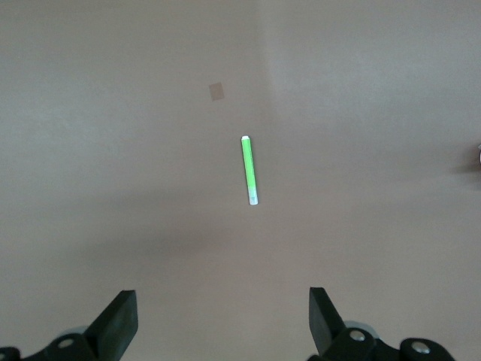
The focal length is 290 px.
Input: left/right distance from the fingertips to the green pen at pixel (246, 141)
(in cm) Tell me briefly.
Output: Something like 1.6cm right.
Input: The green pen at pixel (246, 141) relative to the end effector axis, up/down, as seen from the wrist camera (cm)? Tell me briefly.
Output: The green pen at pixel (246, 141) is 10.8cm up.
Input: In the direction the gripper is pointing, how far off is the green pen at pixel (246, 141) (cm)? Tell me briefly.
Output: Something like 39.7cm.
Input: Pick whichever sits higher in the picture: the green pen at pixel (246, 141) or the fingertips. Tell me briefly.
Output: In the picture, the green pen at pixel (246, 141) appears higher than the fingertips.
